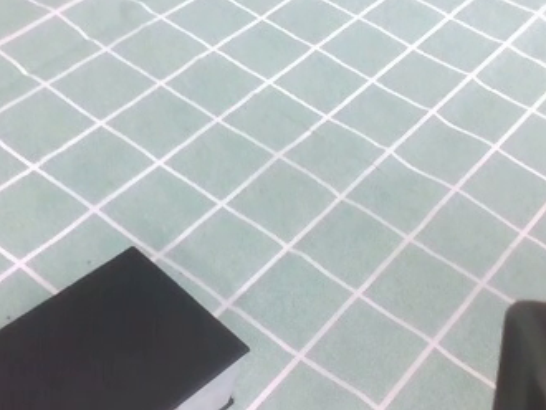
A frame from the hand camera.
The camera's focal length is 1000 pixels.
I need the actual distance from the surface at (386, 88) to the surface at (86, 25), not the on-screen one.
approx 16.8cm
How much is the distance from the surface at (48, 187) to the surface at (368, 86)?
Straight line: 19.1cm.
does the surface at (445, 9) sit closer to the lens than the surface at (48, 187) does
no
In this image, which is closer: the surface at (227, 382) or the surface at (386, 88)?
the surface at (227, 382)
Is it the surface at (227, 266) or the surface at (86, 25) that's farther from the camera?
The farther one is the surface at (86, 25).
